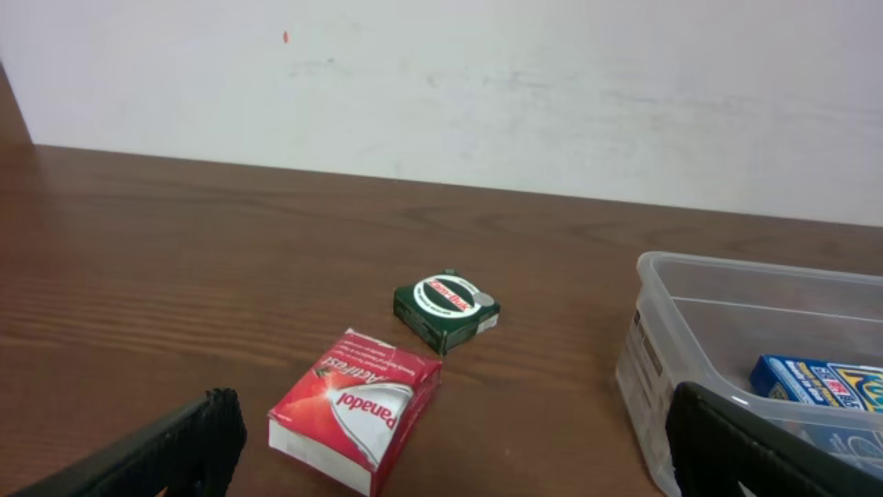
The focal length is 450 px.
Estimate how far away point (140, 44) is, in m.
0.54
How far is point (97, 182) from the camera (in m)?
0.53
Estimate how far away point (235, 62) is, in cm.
54.7
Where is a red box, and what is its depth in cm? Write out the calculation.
Location: (345, 416)
Edges: (317, 468), (382, 342)
Apparent size = √((382 − 317)² + (468 − 342)²) = 142 px
Physical size ≈ 8.2 cm
Distance = focal length × physical size / apparent size = 450 × 8.2 / 142 = 26.0 cm
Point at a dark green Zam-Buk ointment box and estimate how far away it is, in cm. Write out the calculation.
Location: (446, 309)
Edges: (418, 282), (474, 334)
Apparent size = √((474 − 418)² + (334 − 282)²) = 76 px
Physical size ≈ 6.2 cm
Distance = focal length × physical size / apparent size = 450 × 6.2 / 76 = 36.7 cm
